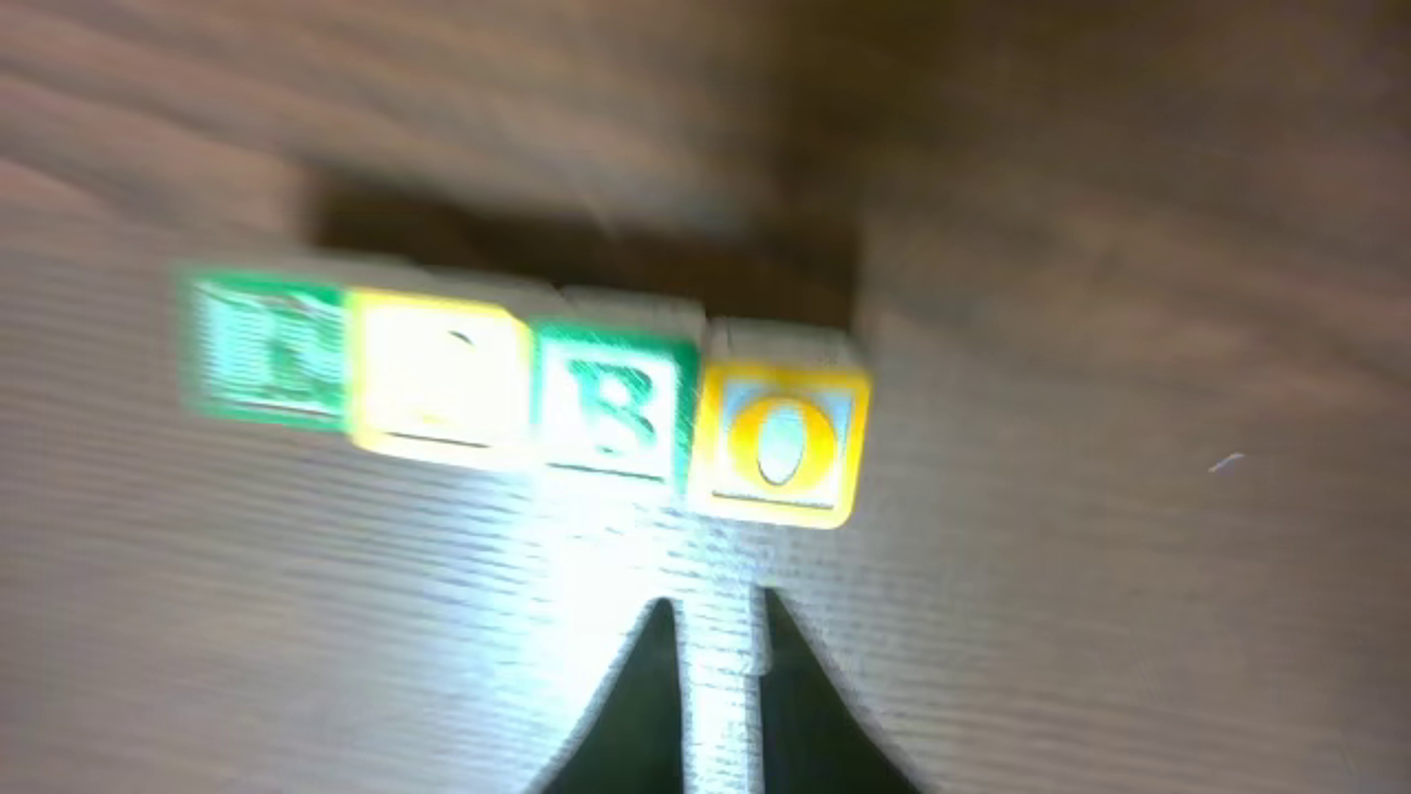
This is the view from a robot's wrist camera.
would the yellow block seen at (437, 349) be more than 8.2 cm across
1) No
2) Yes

1) No

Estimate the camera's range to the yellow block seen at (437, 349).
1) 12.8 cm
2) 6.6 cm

1) 12.8 cm

